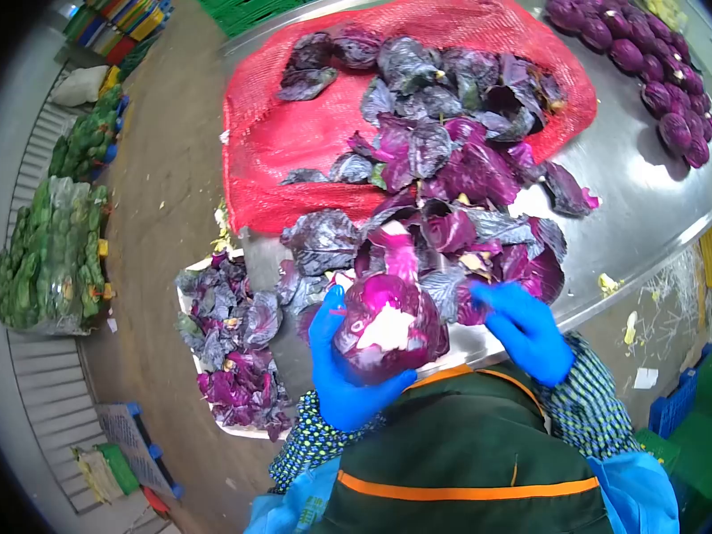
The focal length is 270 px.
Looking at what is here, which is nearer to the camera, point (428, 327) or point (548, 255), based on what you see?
point (428, 327)

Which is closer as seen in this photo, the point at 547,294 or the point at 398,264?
the point at 398,264

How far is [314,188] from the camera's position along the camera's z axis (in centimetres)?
46.4

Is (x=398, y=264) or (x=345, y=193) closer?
(x=398, y=264)

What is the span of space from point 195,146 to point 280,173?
5.450 feet

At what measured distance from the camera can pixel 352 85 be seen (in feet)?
1.76

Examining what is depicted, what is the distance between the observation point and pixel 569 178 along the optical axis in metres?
0.38

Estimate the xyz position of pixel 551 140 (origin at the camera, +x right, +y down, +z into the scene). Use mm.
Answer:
(369, -243, 381)

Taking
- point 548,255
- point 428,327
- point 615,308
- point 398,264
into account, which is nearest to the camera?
point 428,327

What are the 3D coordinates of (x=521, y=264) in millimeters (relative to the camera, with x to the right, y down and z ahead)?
(290, -4, 416)

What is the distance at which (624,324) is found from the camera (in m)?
1.00

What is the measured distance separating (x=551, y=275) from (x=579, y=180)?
24.0cm

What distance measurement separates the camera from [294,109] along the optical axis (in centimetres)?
55.3

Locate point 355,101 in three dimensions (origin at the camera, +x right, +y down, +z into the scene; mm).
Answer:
(-6, -370, 530)

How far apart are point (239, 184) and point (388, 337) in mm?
392

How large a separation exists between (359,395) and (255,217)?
36.6 centimetres

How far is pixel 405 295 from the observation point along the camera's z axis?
22.8 centimetres

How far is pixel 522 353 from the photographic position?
0.21 meters

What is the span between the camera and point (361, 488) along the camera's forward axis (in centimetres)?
16.7

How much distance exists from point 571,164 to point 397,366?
568 mm

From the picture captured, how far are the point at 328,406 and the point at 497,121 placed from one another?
55.1 cm

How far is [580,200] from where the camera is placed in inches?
14.80

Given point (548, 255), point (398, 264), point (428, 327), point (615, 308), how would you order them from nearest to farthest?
point (428, 327) → point (398, 264) → point (548, 255) → point (615, 308)
